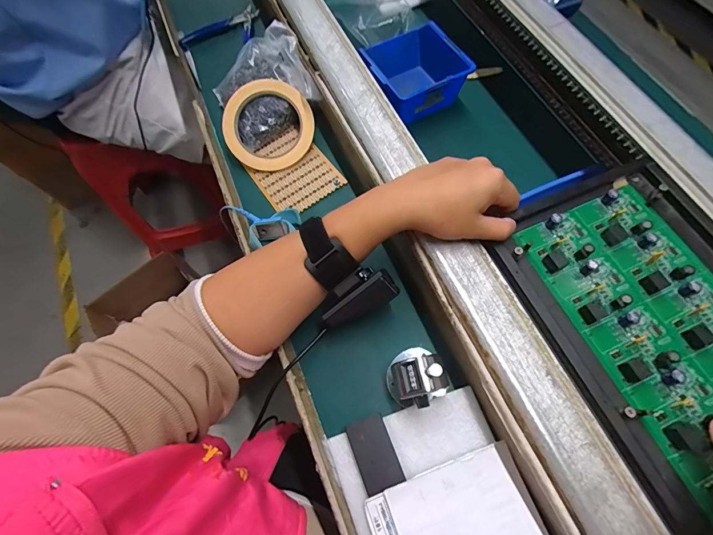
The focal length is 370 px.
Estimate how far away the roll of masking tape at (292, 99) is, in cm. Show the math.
Endpoints: (268, 78), (268, 172)
Physical size ≈ 10.9 cm
Apparent size = 172 − 78 = 94 px
Depth = focal length × physical size ÷ apparent size = 370 × 10.9 ÷ 94 = 42.9 cm
